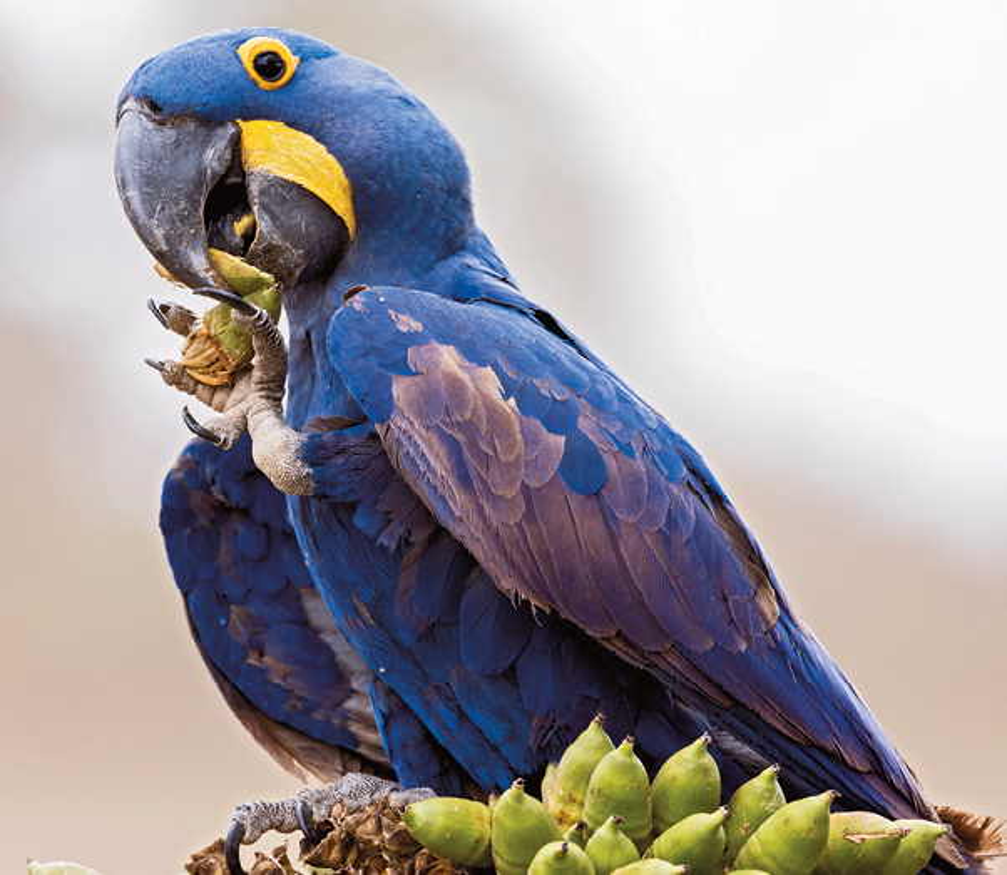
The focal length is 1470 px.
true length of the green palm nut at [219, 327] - 0.05 m.
